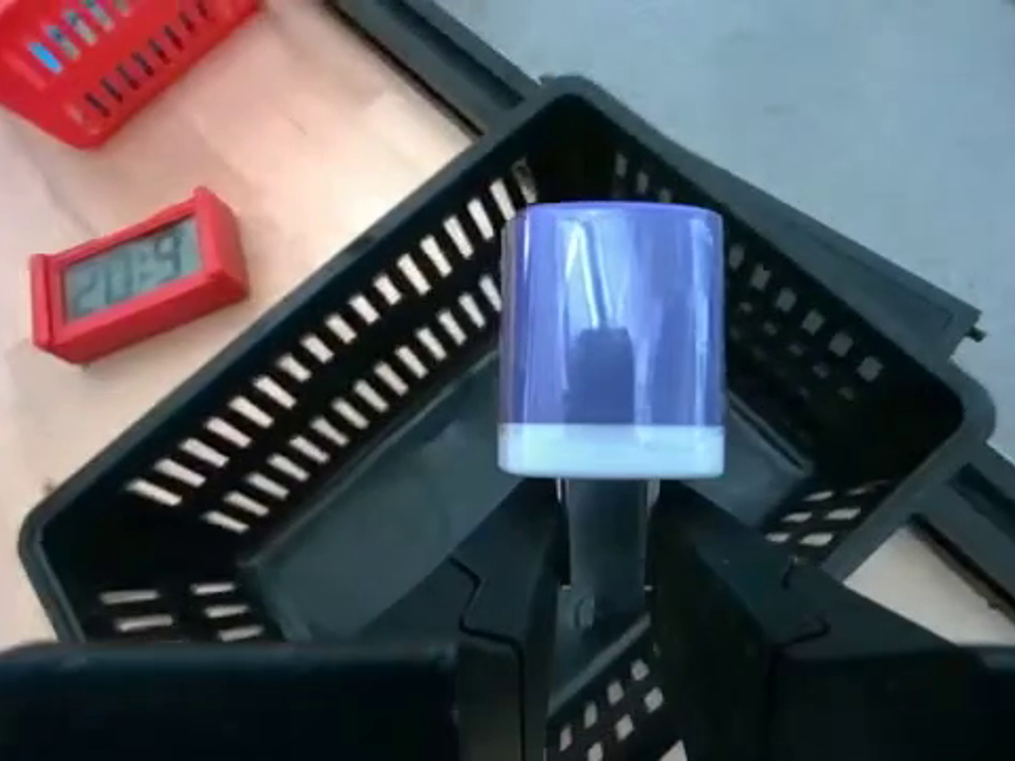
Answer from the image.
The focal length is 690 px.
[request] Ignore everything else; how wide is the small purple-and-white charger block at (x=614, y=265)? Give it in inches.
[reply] about 1.1 inches
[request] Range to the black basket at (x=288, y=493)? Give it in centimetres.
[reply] about 16.5 centimetres
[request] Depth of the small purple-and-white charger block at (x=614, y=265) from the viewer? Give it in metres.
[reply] about 0.082 metres
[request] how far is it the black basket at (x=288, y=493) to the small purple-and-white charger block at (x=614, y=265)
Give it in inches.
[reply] about 4.5 inches
